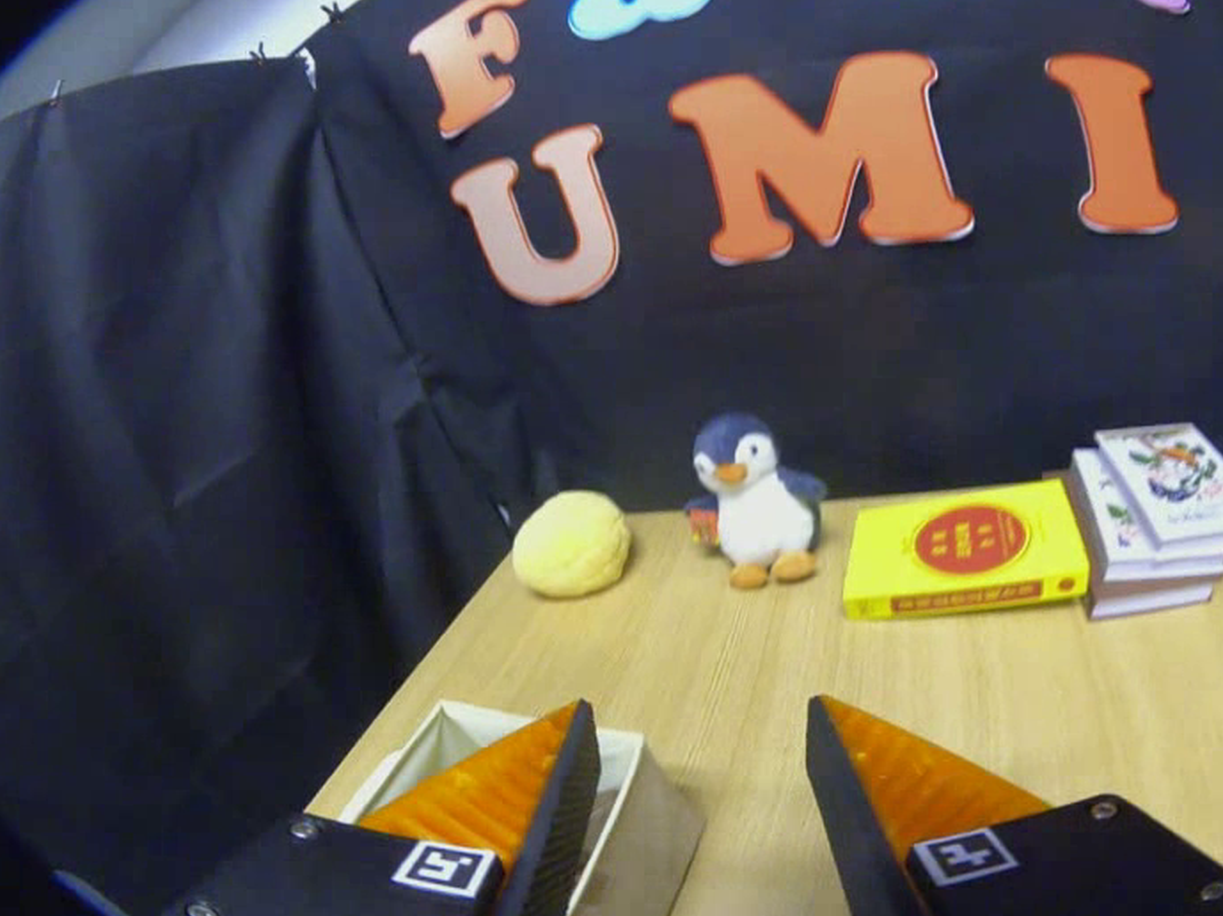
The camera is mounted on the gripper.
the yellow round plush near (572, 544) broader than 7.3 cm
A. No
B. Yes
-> B
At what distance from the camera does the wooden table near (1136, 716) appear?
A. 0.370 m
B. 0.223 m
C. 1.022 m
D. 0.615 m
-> A
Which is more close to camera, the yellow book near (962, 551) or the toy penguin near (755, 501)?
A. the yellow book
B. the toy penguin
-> A
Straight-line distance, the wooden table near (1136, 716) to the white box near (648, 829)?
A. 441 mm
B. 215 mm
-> A
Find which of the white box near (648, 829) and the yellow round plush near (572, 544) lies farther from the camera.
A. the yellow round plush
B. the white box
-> A
